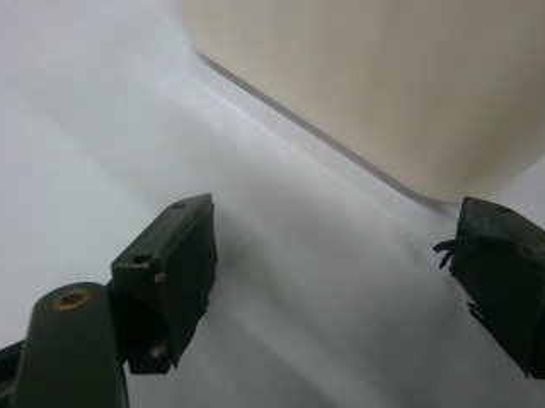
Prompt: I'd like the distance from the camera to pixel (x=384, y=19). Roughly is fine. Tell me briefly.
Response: Pixel (x=384, y=19) sits about 7 centimeters away.

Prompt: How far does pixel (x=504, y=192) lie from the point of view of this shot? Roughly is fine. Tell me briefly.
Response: That's 12 centimeters.

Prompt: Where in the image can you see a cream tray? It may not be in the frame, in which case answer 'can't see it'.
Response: (x=448, y=77)

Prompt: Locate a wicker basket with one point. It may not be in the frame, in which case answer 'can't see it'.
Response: can't see it

